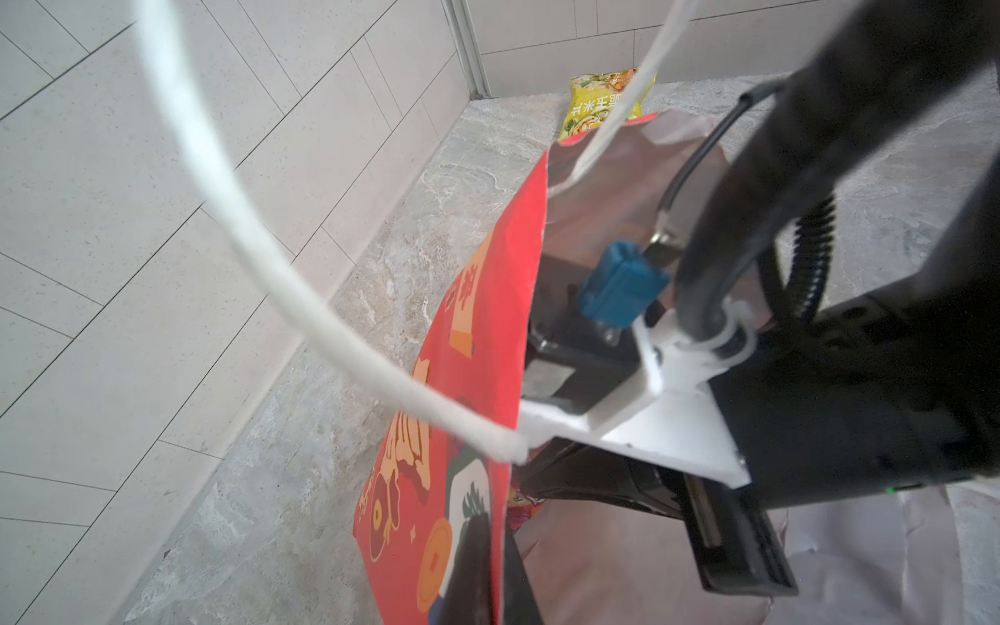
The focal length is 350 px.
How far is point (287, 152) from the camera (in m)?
0.49
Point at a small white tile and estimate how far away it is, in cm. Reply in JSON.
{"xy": [91, 584], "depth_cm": 39.1}
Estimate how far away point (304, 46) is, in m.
0.48
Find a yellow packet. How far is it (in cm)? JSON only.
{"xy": [595, 89], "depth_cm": 54.7}
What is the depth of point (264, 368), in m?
0.52
